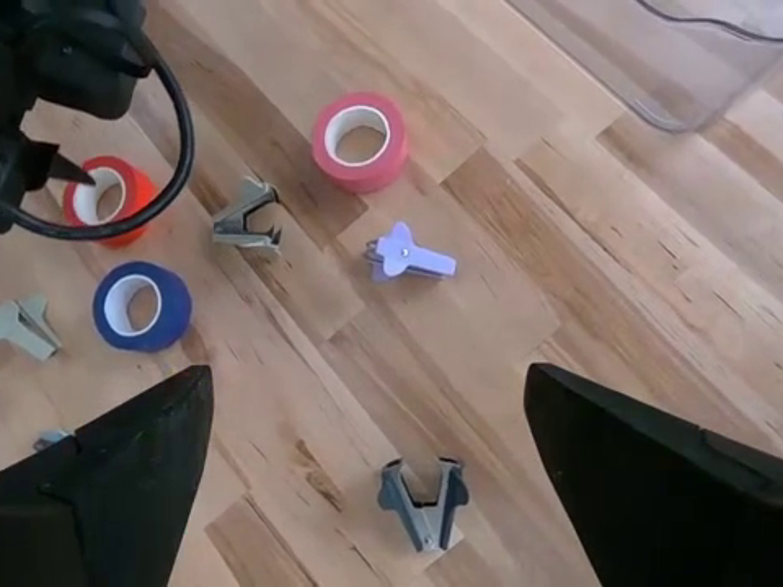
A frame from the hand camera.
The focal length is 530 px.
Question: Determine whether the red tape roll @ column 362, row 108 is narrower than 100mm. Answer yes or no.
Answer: Yes

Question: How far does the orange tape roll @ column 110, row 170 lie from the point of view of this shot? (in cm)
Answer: Its depth is about 38.1cm.

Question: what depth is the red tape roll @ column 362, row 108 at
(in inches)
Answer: Looks like 13.8in.

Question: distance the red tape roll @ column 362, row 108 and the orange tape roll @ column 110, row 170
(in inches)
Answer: Best guess: 7.4in.

